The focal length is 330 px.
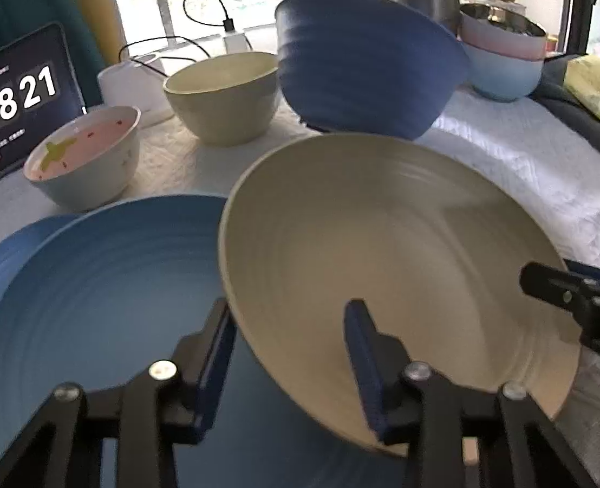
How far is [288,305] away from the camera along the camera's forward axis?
0.466 feet

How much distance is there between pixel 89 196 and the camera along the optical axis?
0.22 metres

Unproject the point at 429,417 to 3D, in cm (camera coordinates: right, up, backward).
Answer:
(3.0, -4.0, -6.5)

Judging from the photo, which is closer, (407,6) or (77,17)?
(407,6)

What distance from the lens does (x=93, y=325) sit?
0.14 meters

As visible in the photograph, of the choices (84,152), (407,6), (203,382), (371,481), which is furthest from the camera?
(84,152)

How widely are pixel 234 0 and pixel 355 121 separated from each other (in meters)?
1.86

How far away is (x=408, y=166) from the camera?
19.9 cm

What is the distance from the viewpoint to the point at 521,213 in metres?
0.17

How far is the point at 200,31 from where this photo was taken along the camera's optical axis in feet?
5.15

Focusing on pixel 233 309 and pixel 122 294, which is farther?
pixel 122 294

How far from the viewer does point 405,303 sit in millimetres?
162

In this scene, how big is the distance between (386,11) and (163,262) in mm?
191

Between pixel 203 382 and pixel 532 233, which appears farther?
pixel 532 233

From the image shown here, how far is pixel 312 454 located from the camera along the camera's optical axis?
118 mm

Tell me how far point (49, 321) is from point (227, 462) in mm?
106

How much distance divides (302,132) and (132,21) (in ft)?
5.98

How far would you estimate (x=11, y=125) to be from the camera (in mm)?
293

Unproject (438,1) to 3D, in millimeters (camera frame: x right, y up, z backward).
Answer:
(148, 247, -254)

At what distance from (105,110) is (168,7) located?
1705 millimetres

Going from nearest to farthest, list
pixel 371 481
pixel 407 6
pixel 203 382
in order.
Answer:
pixel 203 382 → pixel 371 481 → pixel 407 6

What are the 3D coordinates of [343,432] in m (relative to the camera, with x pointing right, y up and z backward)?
(0.013, -0.056, -0.087)

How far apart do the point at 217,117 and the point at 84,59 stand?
28.2 cm
